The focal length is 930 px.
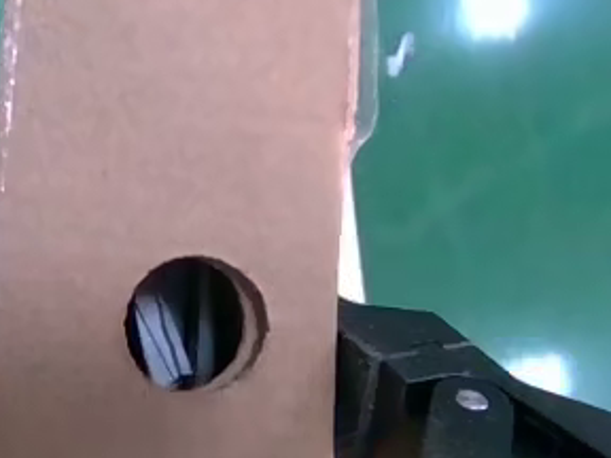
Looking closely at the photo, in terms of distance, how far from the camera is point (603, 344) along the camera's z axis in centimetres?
76.4

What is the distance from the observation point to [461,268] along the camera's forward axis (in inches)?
27.66

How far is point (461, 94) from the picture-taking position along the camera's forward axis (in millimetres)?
699

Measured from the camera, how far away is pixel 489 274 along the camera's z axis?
0.714m

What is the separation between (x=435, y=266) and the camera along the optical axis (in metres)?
0.692

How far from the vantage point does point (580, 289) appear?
75.2cm

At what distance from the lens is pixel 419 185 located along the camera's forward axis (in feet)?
2.245

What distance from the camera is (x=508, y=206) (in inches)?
28.36
